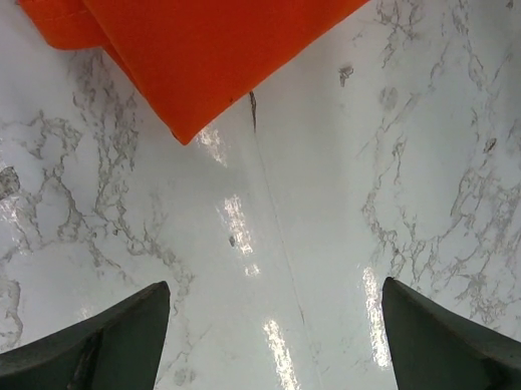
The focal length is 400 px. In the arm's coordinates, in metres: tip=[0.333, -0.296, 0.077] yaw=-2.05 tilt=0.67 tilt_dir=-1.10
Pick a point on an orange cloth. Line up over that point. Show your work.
Orange cloth: at (194, 55)
Going straight down, the gripper lands at: (223, 239)
Offset right in the picture ~ -0.017 m
Offset up in the picture ~ 0.083 m
Picture right, in the arm's axes = (cos(yaw), sin(yaw)) = (cos(-2.05), sin(-2.05)) = (-0.461, -0.887)
Picture up, in the arm's axes = (-sin(yaw), cos(yaw)) = (0.887, -0.461)
Move = offset right * picture right + offset up * picture up = -0.017 * (-0.461, -0.887) + 0.083 * (0.887, -0.461) = (0.081, -0.023) m
New position = tip + move = (0.333, -0.296) + (0.081, -0.023) = (0.414, -0.319) m
Distance to move = sqrt(0.081**2 + (-0.023)**2) = 0.084 m
Lined up before the move (within 0.02 m)? 0.084 >= 0.02, so no
